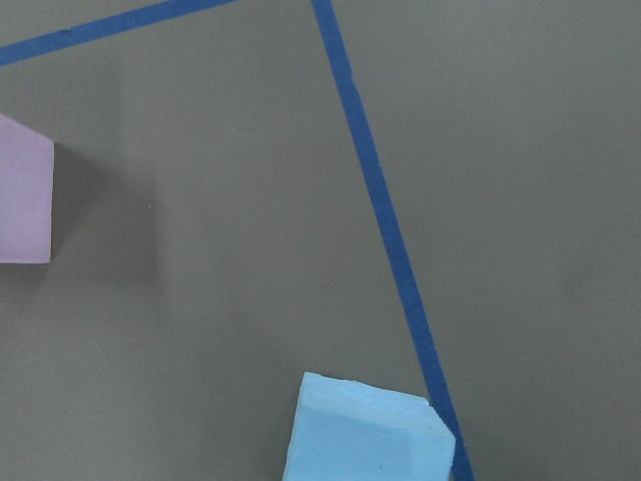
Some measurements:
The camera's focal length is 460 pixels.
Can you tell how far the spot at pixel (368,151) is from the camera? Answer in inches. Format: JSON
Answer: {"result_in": 9.5}
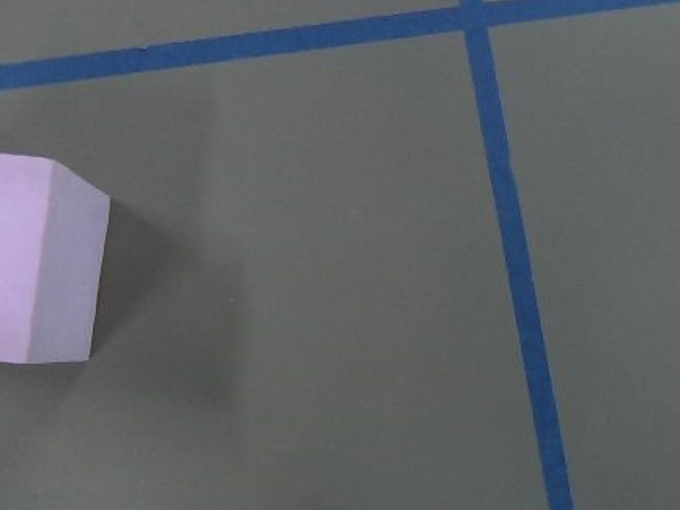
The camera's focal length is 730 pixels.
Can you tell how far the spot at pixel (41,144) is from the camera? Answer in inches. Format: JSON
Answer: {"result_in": 11.5}
